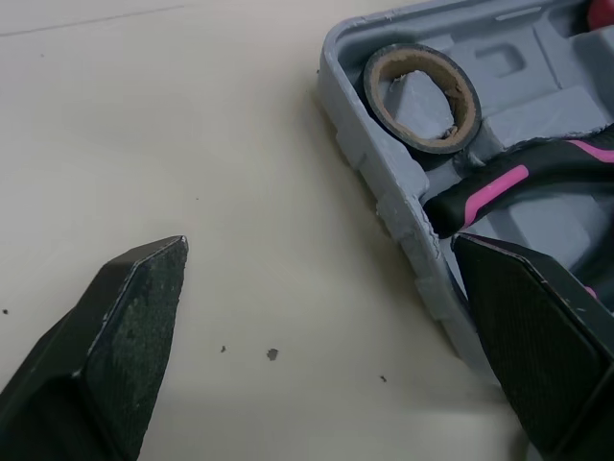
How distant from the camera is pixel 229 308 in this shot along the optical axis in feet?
0.315

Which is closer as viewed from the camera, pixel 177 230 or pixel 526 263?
pixel 526 263

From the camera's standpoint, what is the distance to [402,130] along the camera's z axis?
10.8 centimetres

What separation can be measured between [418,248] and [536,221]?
0.156 ft

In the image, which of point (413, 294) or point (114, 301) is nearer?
point (114, 301)

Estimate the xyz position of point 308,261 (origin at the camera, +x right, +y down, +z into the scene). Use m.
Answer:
(0.001, 0.009, 0.104)

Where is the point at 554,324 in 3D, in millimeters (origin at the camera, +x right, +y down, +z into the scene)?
(41, 16, 62)

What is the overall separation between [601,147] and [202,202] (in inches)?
4.88

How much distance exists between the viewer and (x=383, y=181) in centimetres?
10.2

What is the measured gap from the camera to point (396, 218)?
0.103 m

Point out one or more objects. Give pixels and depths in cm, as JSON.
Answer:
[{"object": "tape roll", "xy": [420, 98], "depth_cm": 11.6}]

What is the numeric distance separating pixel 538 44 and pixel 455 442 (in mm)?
143

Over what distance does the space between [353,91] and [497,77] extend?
0.214 feet

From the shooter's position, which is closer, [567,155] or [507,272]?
[507,272]

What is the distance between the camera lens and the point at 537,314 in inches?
2.58

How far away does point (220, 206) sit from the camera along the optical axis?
104mm

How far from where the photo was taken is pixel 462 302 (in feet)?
0.310

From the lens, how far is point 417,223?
9.5cm
